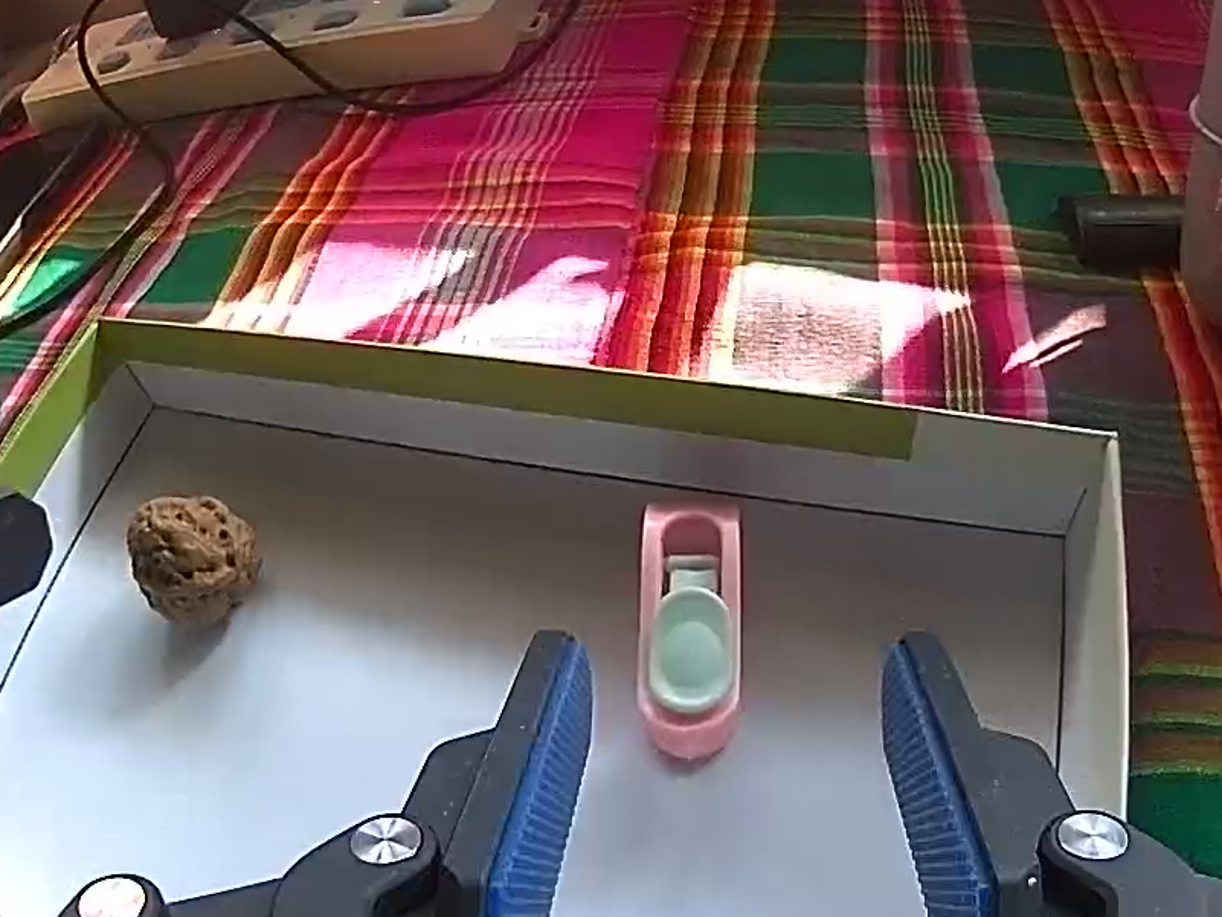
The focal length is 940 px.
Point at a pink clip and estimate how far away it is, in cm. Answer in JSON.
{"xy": [687, 664], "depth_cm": 15.4}
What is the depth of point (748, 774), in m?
0.16
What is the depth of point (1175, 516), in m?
0.19
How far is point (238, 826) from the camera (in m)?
0.16
